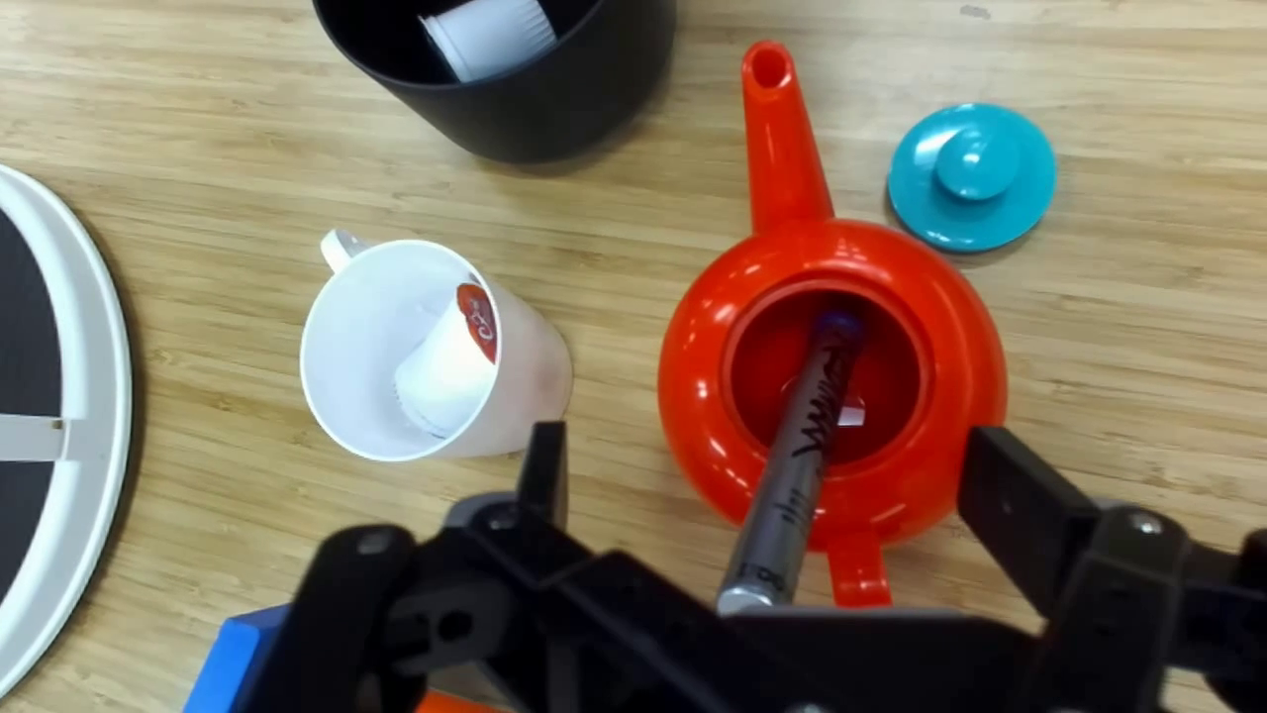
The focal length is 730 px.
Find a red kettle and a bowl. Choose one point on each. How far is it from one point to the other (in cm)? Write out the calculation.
Red kettle: pixel (960, 365), depth ≈ 19.4 cm
Bowl: pixel (553, 119), depth ≈ 27.0 cm
Difference in the image plane ≈ 14.8 cm
Depth difference = 27.0 − 19.4 = 7.6 cm
Distance = √(difference in the image plane² + depth difference²) = √(14.8² + 7.6²) = 16.6 cm
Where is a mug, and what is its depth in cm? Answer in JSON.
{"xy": [535, 371], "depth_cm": 25.8}
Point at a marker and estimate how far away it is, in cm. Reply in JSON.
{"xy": [797, 470], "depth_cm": 17.3}
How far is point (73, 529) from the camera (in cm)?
32.7
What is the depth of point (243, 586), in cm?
33.0
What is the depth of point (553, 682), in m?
0.098
